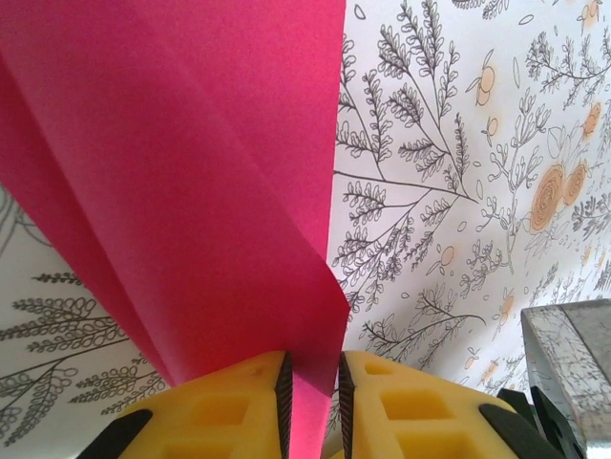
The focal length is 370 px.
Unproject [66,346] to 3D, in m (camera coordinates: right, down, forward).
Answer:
(-0.048, 0.023, 0.072)

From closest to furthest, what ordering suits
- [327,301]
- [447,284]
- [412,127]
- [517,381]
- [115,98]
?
[115,98]
[327,301]
[412,127]
[447,284]
[517,381]

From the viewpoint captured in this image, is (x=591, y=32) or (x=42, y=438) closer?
(x=42, y=438)

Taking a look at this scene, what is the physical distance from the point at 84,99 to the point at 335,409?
0.426 feet

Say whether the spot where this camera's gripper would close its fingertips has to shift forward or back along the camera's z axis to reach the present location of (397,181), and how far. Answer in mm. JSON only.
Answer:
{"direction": "forward", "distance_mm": 27}

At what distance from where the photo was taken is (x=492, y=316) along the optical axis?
210 millimetres

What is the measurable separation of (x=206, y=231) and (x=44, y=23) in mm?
40

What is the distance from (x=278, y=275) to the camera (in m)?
0.08

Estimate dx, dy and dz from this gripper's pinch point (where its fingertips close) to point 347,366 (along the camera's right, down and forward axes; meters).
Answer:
(0.007, -0.005, -0.015)

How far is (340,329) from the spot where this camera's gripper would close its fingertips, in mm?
12

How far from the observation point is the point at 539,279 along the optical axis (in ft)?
0.80

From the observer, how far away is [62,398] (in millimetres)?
75

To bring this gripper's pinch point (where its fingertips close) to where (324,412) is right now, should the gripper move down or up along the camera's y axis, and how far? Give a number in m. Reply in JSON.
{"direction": "down", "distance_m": 0.020}

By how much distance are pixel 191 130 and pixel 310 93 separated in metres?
0.03

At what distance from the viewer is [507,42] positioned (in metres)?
0.14

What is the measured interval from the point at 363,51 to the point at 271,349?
0.08 meters

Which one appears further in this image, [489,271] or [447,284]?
[489,271]

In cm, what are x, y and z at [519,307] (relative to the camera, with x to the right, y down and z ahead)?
(13.6, 5.0, 23.7)

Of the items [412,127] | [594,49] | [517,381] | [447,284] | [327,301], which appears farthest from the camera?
[517,381]

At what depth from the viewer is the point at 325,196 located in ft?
0.32

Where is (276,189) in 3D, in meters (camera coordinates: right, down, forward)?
(-0.007, -0.009, 0.084)

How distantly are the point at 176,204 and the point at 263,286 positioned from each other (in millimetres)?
27

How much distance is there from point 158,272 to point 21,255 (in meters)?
0.02

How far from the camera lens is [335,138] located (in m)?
0.10

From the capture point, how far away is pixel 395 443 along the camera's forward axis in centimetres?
5.5

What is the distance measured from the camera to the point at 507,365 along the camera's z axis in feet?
0.84

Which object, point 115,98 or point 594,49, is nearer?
point 115,98
